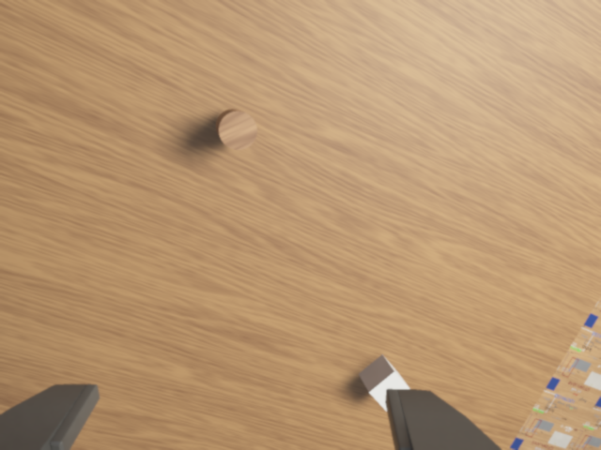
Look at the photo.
what's the real distance the block at (381, 379) to point (448, 338)
1) 3.2 centimetres
2) 6.9 centimetres
2
Quick one: depth of the cylinder at (236, 128)?
1) 55.3 centimetres
2) 26.5 centimetres
3) 12.7 centimetres
2
Taking depth into account, what's the distance between point (469, 13) and the cylinder at (236, 128)?
1) 17.6 centimetres
2) 11.9 centimetres
1
